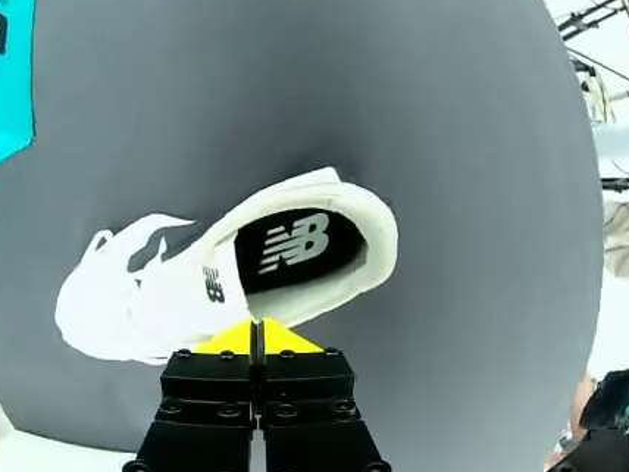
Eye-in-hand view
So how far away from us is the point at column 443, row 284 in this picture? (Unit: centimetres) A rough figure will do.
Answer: 28
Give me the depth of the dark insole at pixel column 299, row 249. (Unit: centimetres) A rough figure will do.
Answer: 22
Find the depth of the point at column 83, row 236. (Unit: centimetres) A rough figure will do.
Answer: 24
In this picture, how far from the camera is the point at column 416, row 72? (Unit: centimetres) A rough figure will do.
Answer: 25
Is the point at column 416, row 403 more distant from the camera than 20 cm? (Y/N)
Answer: Y
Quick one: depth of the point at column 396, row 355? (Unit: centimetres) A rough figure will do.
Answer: 29
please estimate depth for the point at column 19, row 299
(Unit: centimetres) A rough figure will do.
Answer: 23
